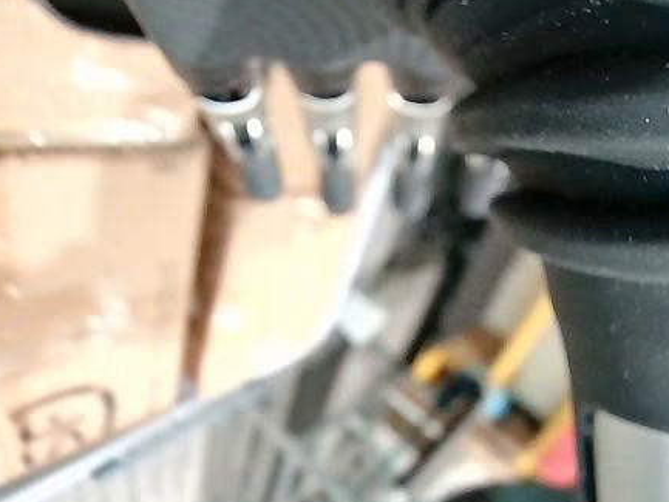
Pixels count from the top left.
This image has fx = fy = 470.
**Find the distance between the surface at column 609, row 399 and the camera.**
7.9cm.

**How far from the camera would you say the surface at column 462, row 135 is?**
7.8cm.

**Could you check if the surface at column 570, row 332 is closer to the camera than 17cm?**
Yes.

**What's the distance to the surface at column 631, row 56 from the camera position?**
5.3cm.

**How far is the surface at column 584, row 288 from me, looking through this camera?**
7.3cm.

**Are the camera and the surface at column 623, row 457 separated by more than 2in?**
Yes.

